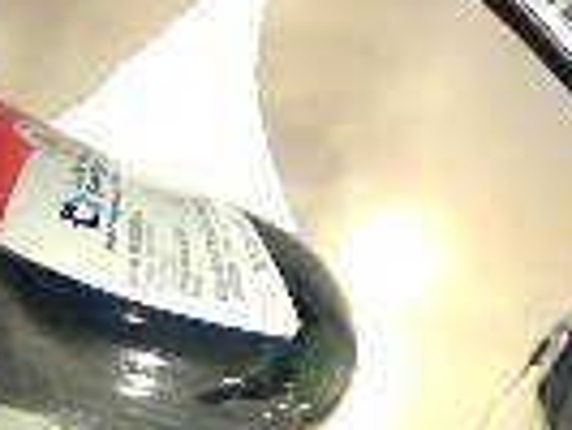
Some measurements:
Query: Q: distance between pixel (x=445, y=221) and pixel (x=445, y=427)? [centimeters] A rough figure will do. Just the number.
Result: 32
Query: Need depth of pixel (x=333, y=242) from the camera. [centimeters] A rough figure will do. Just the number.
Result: 39
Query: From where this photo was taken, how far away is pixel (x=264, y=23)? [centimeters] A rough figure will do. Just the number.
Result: 39
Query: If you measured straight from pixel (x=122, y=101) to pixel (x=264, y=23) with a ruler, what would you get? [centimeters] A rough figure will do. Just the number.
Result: 20
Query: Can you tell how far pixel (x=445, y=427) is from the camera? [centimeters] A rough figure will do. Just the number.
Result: 41
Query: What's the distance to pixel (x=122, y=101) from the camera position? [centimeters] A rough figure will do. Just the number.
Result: 32
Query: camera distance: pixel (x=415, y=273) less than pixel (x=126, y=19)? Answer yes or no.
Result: No
